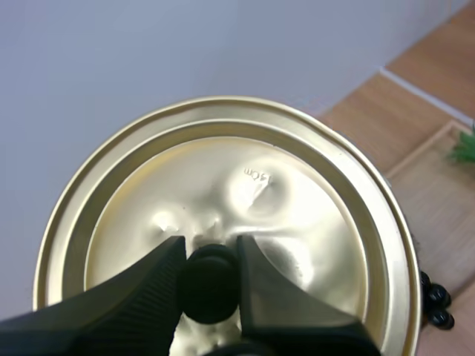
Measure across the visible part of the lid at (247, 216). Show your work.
True span ≈ 17.0 cm
Opposite edges: (63, 192), (409, 238)
Apparent span = √((409 - 63)² + (238 - 192)²) = 349 px
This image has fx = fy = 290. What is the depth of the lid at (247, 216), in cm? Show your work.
Depth = focal length × true span / apparent span = 290 × 17.0 / 349 = 14.1 cm
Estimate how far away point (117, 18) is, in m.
0.21
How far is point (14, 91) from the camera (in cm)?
19.8
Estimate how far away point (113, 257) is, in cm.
14.9
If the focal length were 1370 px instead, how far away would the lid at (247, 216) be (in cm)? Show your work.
Depth = focal length × true span / apparent span = 1370 × 17.0 / 349 = 66.7 cm
